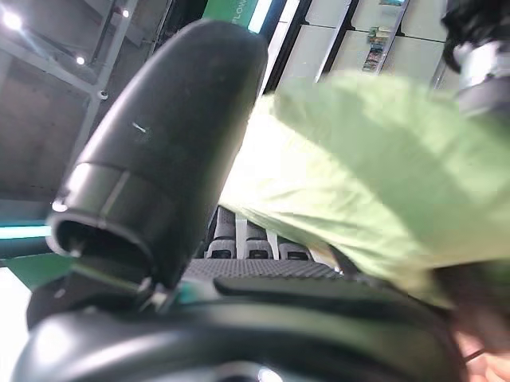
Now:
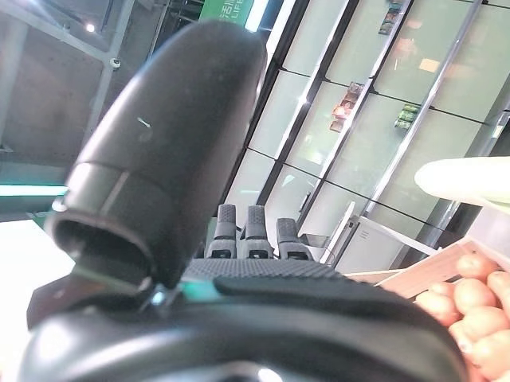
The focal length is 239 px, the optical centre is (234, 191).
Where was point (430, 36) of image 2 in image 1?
[411, 73]
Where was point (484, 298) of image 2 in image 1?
out of view
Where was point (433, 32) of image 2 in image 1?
[413, 69]
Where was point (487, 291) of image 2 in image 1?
out of view
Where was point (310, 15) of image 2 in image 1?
[296, 54]
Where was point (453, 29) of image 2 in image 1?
[431, 67]
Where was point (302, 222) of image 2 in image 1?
hidden
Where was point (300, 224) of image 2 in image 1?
hidden
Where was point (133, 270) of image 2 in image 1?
on the gripper
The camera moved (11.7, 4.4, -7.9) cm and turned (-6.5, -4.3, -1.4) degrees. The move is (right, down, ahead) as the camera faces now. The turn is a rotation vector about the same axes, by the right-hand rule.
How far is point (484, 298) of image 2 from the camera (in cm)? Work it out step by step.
In image 1: out of view, so can't triangulate
Depth by eye ≈ 40.8 cm
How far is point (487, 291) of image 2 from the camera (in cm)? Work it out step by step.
In image 1: out of view, so can't triangulate
Depth by eye ≈ 41.3 cm
